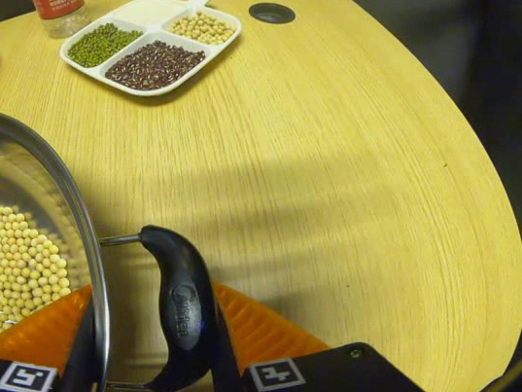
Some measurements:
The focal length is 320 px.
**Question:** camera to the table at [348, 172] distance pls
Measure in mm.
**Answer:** 208

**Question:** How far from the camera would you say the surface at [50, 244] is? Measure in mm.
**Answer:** 164

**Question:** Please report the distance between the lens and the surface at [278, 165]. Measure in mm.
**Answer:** 205

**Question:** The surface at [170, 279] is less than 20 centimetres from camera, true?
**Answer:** yep

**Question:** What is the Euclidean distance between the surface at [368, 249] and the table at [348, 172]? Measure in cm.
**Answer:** 5.9

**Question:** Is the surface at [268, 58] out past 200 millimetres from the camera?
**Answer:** yep

